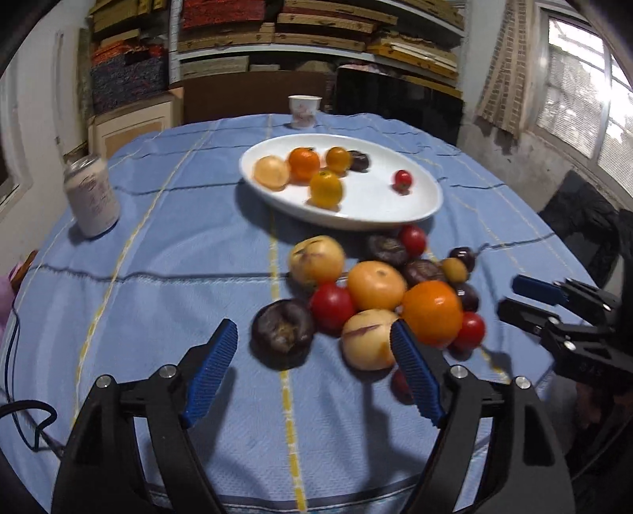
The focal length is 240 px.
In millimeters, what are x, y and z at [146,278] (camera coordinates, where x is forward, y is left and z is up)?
(177, 146, -16)

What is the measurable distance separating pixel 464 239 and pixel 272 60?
4.788ft

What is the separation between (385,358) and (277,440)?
0.078 meters

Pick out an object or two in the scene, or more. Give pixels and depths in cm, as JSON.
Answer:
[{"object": "wrinkled dark-purple round fruit", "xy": [283, 333], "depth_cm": 13.8}]

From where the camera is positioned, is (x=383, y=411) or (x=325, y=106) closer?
(x=383, y=411)

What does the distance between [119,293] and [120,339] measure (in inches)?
1.88

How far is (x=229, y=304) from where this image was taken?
0.563ft

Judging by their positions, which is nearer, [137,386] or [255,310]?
[137,386]

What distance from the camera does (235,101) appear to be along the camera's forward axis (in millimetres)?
1096

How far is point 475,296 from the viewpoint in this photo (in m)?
0.162

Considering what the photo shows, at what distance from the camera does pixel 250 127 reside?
0.535m

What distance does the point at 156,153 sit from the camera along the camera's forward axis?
39.3 cm

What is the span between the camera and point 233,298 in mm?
176

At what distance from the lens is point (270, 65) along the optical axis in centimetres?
105.8

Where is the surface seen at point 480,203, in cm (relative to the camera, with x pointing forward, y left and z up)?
(34.4, -29.4, 10.0)

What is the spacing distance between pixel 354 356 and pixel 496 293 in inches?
6.93

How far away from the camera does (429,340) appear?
133 mm

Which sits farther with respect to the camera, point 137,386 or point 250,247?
point 250,247
